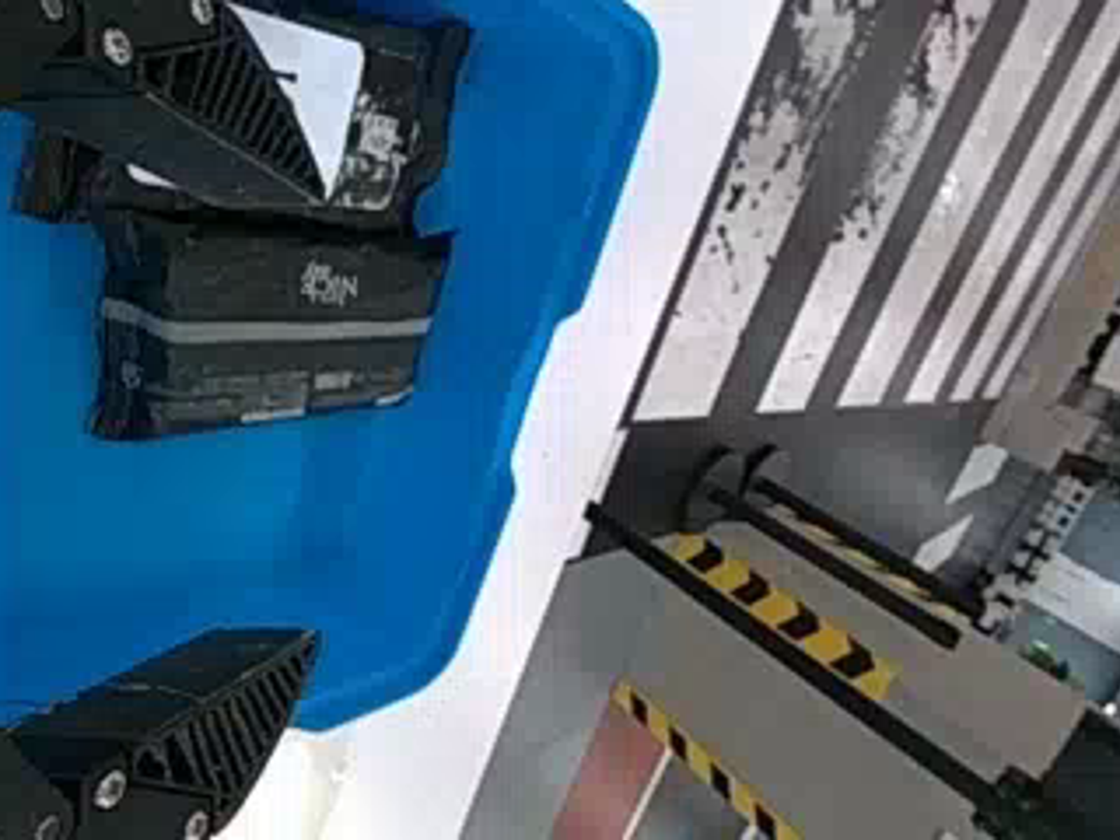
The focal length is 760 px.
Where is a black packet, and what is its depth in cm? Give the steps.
Location: (264, 323)
Edge pixels: (103, 326), (424, 337)
Size in pixels = sqrt((424 - 103)**2 + (337 - 326)**2) = 321 px
Physical size ~ 11.7 cm
Distance = focal length * physical size / size in pixels = 760 * 11.7 / 321 = 27.7 cm
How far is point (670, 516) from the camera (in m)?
2.521
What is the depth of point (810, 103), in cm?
195.0
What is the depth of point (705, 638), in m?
2.571
